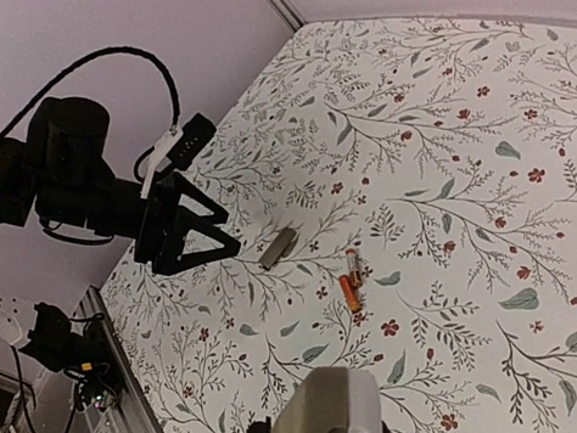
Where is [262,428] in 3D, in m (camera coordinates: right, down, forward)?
(-0.006, 0.048, 0.085)

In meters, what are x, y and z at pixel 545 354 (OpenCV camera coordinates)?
(0.195, 0.105, 0.262)

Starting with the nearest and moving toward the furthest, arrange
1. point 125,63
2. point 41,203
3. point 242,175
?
point 41,203 → point 242,175 → point 125,63

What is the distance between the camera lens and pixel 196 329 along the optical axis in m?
0.53

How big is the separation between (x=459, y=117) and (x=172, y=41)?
578 millimetres

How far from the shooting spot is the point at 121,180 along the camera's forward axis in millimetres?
390

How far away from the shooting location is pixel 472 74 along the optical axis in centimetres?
45.8

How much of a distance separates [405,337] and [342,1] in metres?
0.64

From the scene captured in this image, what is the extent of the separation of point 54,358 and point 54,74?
1.595 ft

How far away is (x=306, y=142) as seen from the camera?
590mm

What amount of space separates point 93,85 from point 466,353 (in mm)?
736

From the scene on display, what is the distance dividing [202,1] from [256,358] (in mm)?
688

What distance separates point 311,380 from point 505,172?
36.7cm

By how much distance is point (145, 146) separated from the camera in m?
0.79

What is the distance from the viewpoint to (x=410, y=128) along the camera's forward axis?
18.79 inches

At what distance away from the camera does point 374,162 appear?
19.09 inches

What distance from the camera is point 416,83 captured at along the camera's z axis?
1.681ft

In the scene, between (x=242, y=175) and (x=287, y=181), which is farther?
(x=242, y=175)

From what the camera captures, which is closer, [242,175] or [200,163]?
[242,175]

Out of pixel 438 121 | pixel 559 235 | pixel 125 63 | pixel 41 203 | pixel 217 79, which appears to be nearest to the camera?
pixel 559 235

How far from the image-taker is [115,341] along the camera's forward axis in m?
0.64

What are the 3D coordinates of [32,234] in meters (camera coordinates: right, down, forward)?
(-0.505, 0.032, 0.713)

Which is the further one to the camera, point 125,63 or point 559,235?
point 125,63
